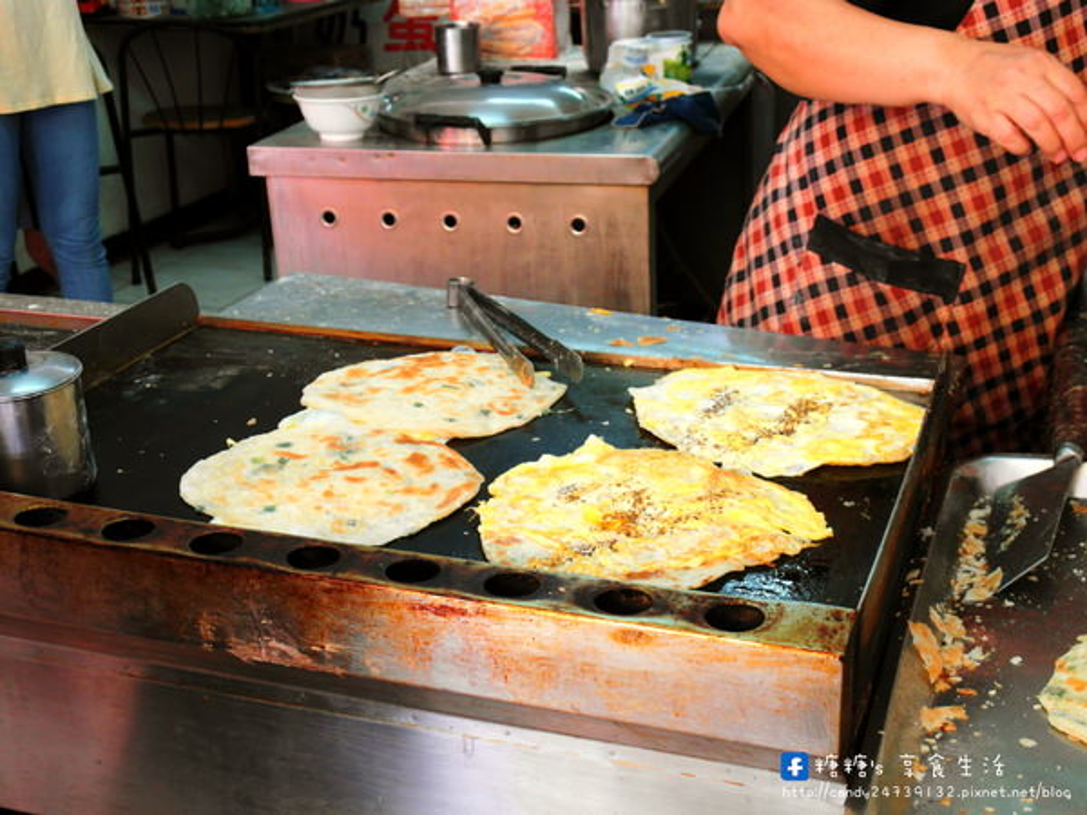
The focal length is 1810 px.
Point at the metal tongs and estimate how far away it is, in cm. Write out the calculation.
Location: (513, 325)
Edges: (446, 287), (578, 381)
Apparent size = sqrt((578 - 446)**2 + (381 - 287)**2) = 162 px
True size ~ 12.7 cm
Depth = focal length * true size / apparent size = 1810 * 12.7 / 162 = 141.9 cm
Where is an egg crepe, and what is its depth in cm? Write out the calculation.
Location: (642, 517)
Edges: (479, 509), (830, 531)
Apparent size = sqrt((830 - 479)**2 + (531 - 509)**2) = 352 px
True size ~ 22.9 cm
Depth = focal length * true size / apparent size = 1810 * 22.9 / 352 = 117.8 cm
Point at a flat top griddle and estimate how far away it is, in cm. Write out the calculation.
Location: (274, 377)
Edges: (93, 392), (883, 522)
Apparent size = sqrt((883 - 93)**2 + (522 - 392)**2) = 801 px
True size ~ 57.1 cm
Depth = focal length * true size / apparent size = 1810 * 57.1 / 801 = 129.0 cm
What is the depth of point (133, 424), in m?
1.29
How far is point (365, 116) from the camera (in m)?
1.89
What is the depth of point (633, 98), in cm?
197.8
